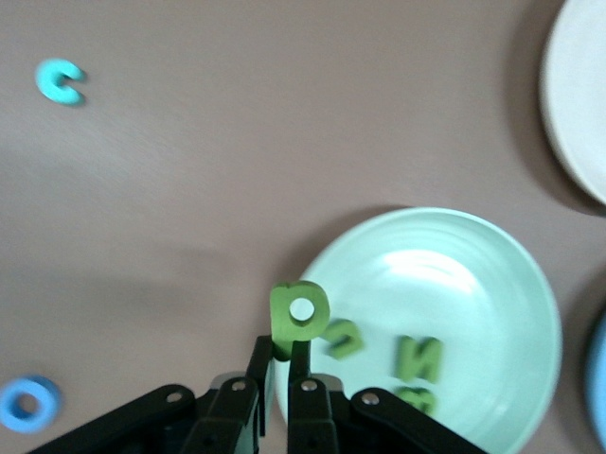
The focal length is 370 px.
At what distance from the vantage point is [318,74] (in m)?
0.25

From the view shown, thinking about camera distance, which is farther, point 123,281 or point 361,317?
point 361,317

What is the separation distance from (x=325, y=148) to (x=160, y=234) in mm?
124

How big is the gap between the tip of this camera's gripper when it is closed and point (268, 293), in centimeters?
9.2

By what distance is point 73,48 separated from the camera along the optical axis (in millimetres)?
226

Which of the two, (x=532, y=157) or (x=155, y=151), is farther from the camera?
(x=532, y=157)

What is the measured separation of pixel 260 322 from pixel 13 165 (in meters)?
0.18

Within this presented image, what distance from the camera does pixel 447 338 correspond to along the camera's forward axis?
27.0cm

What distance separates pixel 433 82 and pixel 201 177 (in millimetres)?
177

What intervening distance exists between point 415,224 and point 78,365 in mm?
240

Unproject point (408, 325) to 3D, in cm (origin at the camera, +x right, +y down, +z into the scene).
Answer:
(7.4, 6.9, 26.5)

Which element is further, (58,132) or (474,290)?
(474,290)

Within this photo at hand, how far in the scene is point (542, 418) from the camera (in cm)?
29.1

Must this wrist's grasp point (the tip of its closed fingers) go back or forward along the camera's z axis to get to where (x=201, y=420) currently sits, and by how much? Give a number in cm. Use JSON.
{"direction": "back", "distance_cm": 7.1}

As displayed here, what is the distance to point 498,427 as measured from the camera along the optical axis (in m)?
0.27

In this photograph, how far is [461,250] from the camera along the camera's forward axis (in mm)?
262

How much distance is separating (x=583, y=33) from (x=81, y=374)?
0.43m

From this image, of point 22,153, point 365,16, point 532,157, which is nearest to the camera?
point 22,153

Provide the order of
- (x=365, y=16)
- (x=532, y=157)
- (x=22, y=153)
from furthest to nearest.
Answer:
(x=532, y=157), (x=365, y=16), (x=22, y=153)

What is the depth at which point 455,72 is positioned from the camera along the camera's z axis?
0.26 meters

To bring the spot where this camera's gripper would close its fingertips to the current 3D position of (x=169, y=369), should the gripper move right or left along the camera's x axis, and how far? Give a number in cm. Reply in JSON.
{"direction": "left", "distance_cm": 8.2}

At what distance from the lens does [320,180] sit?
0.25 m

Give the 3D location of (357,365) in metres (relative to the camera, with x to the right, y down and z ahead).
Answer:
(0.037, 0.096, 0.260)

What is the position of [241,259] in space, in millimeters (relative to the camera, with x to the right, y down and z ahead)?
(-43, 19, 248)

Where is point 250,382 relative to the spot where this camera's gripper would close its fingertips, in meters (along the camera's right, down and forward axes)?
(-0.008, -0.012, -0.044)

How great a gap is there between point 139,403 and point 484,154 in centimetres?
26.7

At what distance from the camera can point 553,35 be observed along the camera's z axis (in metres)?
0.26
